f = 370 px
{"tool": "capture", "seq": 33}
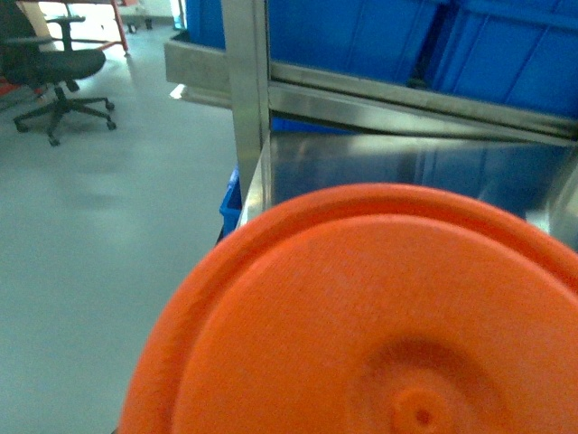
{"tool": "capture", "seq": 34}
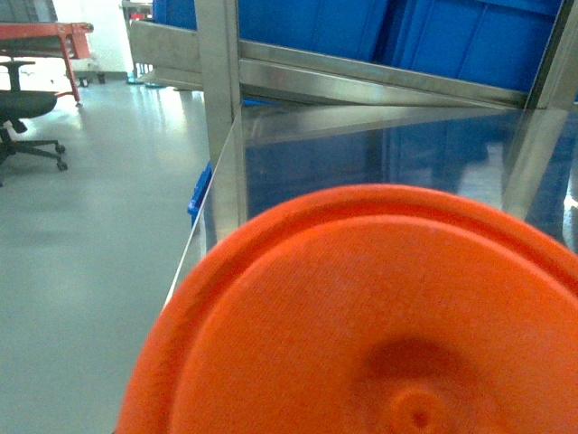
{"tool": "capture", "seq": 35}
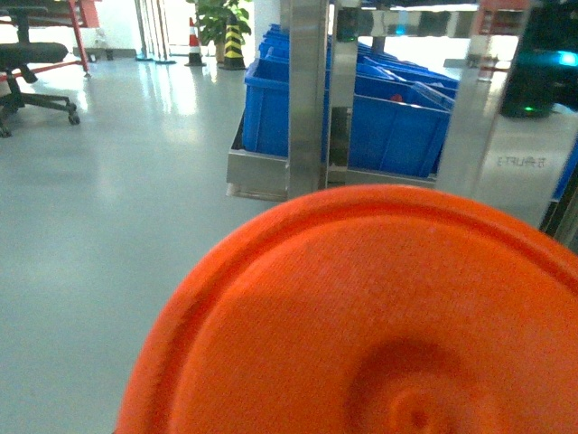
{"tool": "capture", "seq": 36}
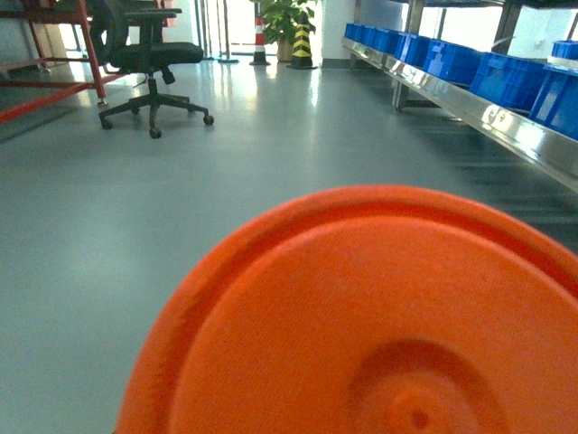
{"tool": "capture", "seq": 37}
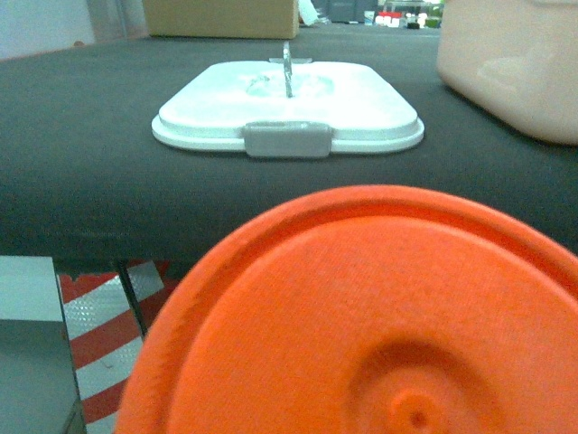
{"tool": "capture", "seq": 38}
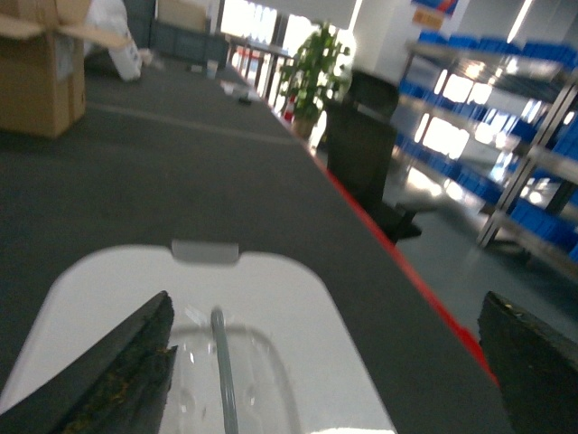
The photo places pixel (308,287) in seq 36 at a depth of 3.9 in.
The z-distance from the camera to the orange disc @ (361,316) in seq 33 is 3.2 in.
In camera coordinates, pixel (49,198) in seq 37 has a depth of 10.3 in.
